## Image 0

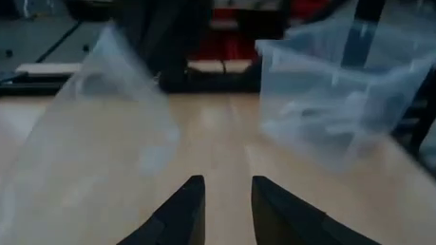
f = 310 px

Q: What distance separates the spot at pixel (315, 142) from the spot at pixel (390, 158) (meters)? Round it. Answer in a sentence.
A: Taking depth into account, the spot at pixel (315, 142) and the spot at pixel (390, 158) are 0.12 m apart.
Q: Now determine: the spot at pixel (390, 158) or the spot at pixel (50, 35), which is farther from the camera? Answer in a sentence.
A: In terms of distance to the camera, between the spot at pixel (390, 158) and the spot at pixel (50, 35) the larger belongs to the spot at pixel (50, 35).
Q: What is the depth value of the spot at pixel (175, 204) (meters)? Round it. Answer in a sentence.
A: The z-distance from the camera to the spot at pixel (175, 204) is 0.08 m.
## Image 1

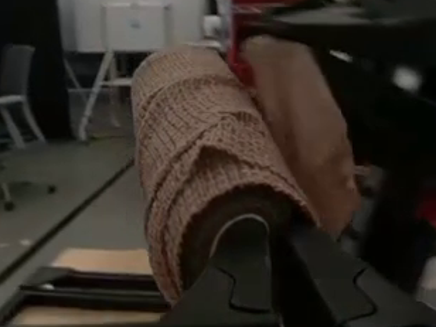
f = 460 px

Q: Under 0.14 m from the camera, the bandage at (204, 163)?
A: Yep
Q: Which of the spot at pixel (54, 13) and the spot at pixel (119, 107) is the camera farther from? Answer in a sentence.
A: Checking the spot at pixel (54, 13) against the spot at pixel (119, 107), the farther from the camera turns out to be the spot at pixel (119, 107).
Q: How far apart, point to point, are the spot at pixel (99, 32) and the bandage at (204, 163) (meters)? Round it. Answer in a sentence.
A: The vector from the spot at pixel (99, 32) to the bandage at (204, 163) has a length of 5.21 m.
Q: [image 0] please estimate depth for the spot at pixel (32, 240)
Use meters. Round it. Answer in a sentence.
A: The spot at pixel (32, 240) lies at roughly 0.31 m from the camera.
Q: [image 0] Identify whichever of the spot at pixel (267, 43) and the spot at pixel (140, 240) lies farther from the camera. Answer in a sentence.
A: Comparing the spot at pixel (140, 240) and the spot at pixel (267, 43), the more distant object is the spot at pixel (267, 43).
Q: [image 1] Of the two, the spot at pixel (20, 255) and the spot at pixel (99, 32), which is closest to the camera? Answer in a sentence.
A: Looking at the spot at pixel (20, 255) and the spot at pixel (99, 32), the camera sits closer to the spot at pixel (20, 255).
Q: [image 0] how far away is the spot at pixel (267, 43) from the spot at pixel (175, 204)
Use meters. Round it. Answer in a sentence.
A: Going straight from the spot at pixel (175, 204) to the spot at pixel (267, 43) covers 0.38 m.
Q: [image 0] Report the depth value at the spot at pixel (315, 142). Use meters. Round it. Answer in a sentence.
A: The photo places the spot at pixel (315, 142) at a depth of 0.46 m.
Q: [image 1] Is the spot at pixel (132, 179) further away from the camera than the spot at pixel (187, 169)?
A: Yep
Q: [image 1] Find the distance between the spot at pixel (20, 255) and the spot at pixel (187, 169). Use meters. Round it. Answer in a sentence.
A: Between the spot at pixel (20, 255) and the spot at pixel (187, 169), the distance is 2.74 m.
